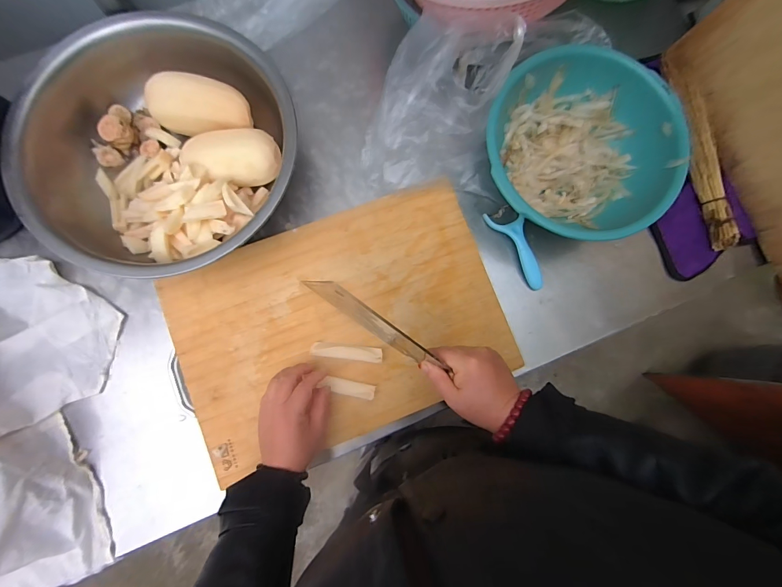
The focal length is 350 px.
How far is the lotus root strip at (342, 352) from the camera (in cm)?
50.6
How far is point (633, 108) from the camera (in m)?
0.473
